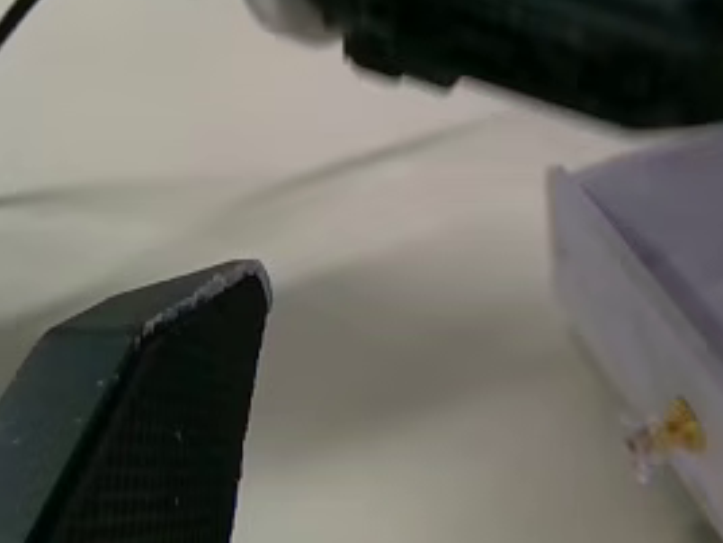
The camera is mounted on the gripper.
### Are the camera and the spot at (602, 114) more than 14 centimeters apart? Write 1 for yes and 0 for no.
1

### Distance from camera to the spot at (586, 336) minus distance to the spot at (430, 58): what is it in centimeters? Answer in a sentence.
It's 8.5 centimeters farther away.

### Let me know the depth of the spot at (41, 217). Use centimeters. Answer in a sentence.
The depth is 38.0 centimeters.

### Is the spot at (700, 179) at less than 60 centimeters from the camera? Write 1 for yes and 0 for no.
1

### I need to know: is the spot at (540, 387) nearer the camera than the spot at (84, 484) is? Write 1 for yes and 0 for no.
0

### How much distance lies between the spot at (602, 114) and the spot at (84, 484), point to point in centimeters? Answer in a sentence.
They're about 15.2 centimeters apart.

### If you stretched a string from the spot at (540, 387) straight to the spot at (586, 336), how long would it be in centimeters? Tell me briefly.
Roughly 1.9 centimeters in a straight line.

